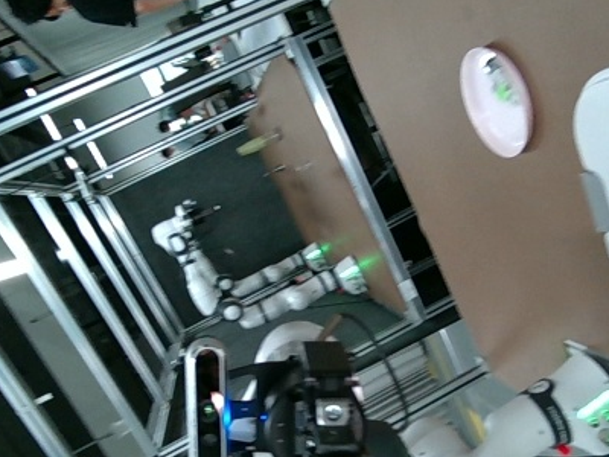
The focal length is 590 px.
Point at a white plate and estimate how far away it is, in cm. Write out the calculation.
Location: (495, 92)
Endpoints: (472, 51), (521, 150)
Apparent size = sqrt((521 - 472)^2 + (150 - 51)^2) = 110 px
True size: about 17.9 cm
Distance = focal length * true size / apparent size = 590 * 17.9 / 110 = 96.0 cm
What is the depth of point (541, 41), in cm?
80.5
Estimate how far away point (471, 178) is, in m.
1.236
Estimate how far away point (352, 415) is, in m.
0.416
